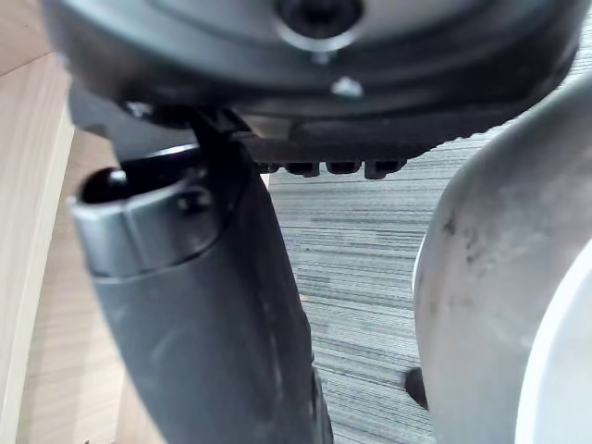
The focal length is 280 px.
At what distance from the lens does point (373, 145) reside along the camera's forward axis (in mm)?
65

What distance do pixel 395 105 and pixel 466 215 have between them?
42mm

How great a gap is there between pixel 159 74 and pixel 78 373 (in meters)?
0.790

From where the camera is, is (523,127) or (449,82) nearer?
(449,82)

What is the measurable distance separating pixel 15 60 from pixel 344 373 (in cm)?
66.5

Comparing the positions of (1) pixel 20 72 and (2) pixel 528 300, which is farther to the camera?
(1) pixel 20 72

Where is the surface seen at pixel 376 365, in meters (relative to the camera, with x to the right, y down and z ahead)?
(0.128, 0.242, 0.484)

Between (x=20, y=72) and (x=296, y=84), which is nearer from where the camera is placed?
(x=296, y=84)

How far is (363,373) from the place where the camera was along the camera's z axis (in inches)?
19.37

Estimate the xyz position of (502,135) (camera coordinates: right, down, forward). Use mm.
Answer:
(54, -25, 75)

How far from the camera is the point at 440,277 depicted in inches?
3.10

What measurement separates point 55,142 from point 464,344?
1.416 feet

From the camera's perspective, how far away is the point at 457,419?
0.080 meters

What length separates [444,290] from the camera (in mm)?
77

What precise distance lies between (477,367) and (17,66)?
542mm

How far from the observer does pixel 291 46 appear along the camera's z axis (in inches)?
1.52

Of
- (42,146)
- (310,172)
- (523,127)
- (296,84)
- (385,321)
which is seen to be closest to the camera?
(296,84)

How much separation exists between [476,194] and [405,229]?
1.435 feet

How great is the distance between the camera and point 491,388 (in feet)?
0.229

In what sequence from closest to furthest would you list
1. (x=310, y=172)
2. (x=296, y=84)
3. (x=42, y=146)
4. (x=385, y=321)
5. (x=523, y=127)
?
(x=296, y=84), (x=523, y=127), (x=310, y=172), (x=42, y=146), (x=385, y=321)

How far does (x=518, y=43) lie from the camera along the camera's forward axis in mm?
40

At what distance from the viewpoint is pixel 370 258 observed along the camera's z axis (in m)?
0.506

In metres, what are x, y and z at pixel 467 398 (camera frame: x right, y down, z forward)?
(0.046, 0.047, 0.077)
